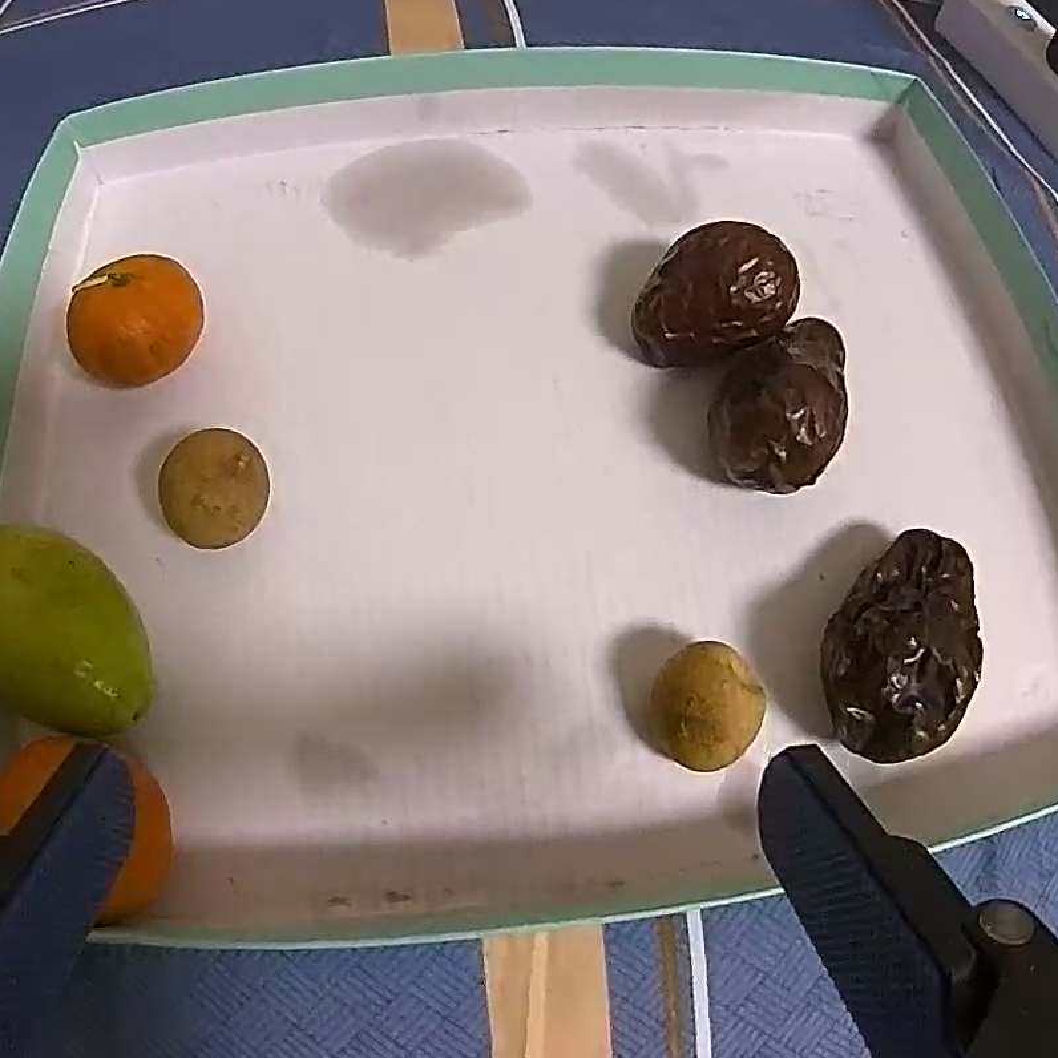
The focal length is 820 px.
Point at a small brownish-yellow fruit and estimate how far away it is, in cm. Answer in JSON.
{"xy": [707, 697], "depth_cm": 15.0}
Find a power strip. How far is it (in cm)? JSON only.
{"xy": [988, 19], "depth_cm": 24.8}
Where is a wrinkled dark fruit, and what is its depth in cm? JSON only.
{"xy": [899, 643], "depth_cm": 14.2}
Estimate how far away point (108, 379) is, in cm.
19.2
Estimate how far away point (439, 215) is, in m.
0.225
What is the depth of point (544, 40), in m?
0.252
